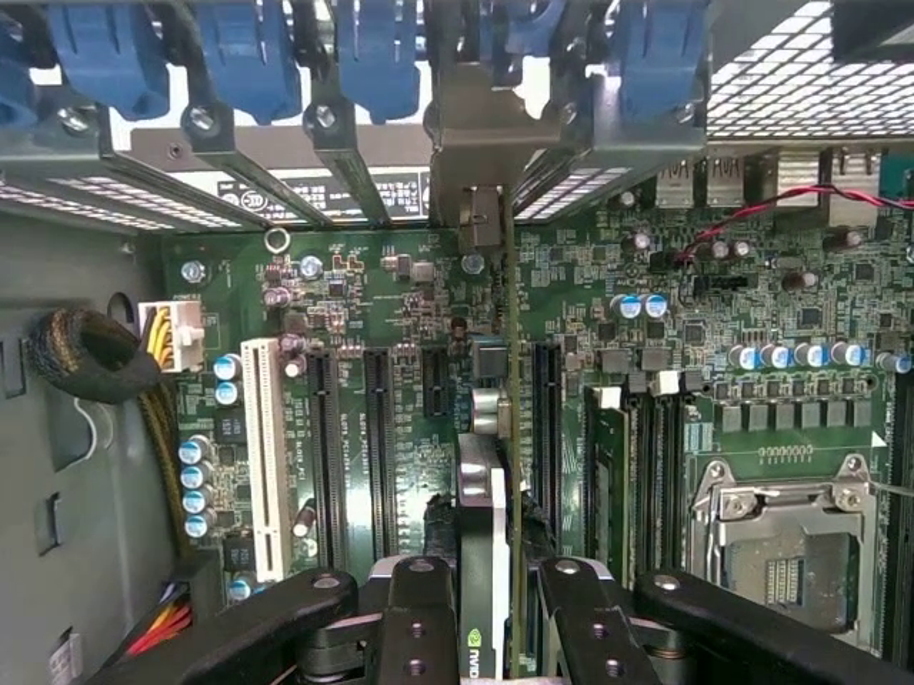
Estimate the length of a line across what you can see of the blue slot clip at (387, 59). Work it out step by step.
Physical size ≈ 1.1 cm
Edge pixels: (339, 63), (416, 58)
Size in pixels = √((416 - 339)² + (63 - 58)²) = 77 px
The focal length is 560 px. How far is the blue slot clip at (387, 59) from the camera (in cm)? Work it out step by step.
Depth = focal length × physical size / size in pixels = 560 × 1.1 / 77 = 8.0 cm
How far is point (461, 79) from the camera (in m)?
0.093
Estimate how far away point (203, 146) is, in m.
0.094
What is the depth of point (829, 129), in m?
0.163
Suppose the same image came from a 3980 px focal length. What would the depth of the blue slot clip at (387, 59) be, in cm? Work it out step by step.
Depth = focal length × physical size / size in pixels = 3980 × 1.1 / 77 = 56.9 cm
